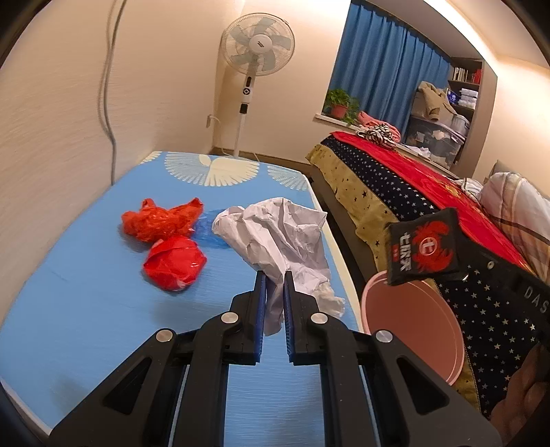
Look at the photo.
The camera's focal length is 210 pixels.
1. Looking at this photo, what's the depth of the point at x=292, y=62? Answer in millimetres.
1206 millimetres
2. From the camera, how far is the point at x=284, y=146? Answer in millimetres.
1597 millimetres
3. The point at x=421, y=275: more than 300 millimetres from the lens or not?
No
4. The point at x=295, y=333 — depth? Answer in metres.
0.072 metres
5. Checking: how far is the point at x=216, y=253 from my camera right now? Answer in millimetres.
292 millimetres
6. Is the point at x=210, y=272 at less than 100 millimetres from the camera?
No
